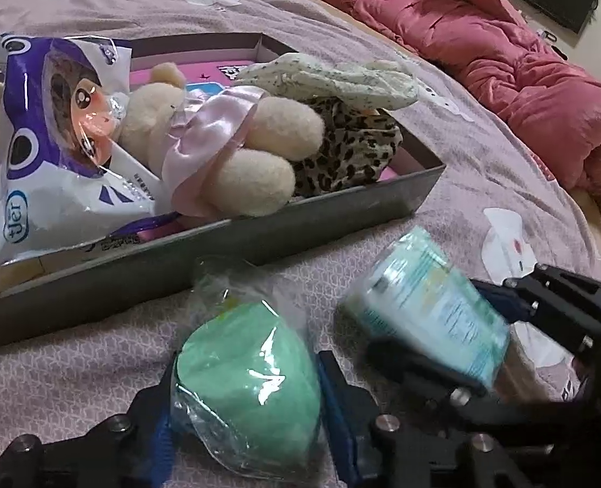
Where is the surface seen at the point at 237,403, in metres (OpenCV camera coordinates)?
(-0.017, 0.045, 0.084)

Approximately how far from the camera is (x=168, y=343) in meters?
0.10

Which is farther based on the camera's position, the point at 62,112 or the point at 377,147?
the point at 377,147

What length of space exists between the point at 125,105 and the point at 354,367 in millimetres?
150

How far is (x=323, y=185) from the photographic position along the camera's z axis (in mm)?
146

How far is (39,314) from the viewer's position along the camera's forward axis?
80mm

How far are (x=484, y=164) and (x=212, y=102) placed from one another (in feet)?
1.01

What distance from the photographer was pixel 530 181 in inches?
13.42

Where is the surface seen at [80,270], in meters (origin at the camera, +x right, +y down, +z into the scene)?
(-0.063, 0.007, 0.080)

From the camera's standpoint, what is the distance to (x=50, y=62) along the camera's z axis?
0.252 feet

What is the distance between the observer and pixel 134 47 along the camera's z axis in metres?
0.22

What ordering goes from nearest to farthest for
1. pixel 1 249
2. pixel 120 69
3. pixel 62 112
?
1. pixel 1 249
2. pixel 62 112
3. pixel 120 69

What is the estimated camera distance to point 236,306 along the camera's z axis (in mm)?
109

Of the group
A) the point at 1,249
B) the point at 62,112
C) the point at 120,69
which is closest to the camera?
the point at 1,249

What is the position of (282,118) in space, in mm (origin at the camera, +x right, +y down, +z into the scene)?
(-5, -43, 107)

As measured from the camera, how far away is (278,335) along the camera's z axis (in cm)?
10.2

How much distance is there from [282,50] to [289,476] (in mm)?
309

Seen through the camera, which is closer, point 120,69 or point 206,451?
point 206,451

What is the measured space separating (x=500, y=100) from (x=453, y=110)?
0.25 m

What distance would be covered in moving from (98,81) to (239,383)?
13.0 cm

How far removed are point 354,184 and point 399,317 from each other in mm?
58

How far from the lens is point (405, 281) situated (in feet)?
0.43
